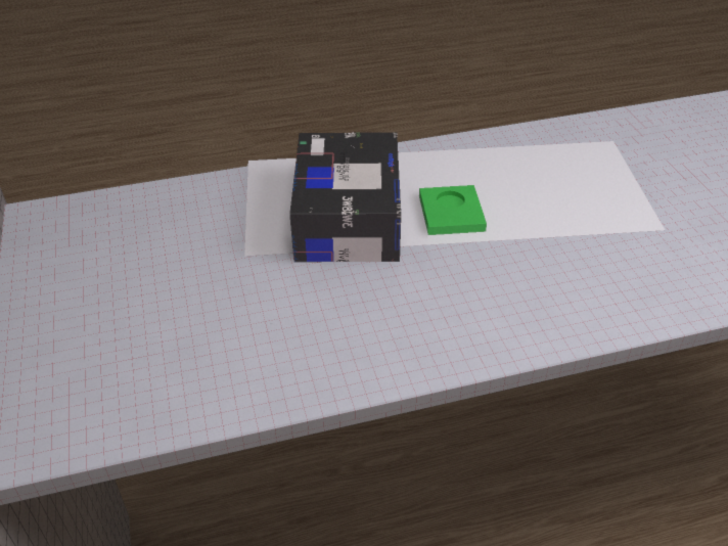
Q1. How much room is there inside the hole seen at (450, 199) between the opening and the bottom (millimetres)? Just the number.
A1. 8

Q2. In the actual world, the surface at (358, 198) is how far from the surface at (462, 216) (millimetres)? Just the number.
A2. 176

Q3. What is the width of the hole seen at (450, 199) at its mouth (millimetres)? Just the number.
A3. 43

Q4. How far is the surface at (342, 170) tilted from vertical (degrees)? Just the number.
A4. 90

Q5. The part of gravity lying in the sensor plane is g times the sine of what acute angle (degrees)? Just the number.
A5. 48

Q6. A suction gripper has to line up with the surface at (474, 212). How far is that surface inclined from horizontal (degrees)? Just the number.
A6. 0

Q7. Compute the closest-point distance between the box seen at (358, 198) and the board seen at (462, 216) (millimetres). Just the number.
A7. 35

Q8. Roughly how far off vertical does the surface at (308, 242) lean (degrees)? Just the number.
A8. 0

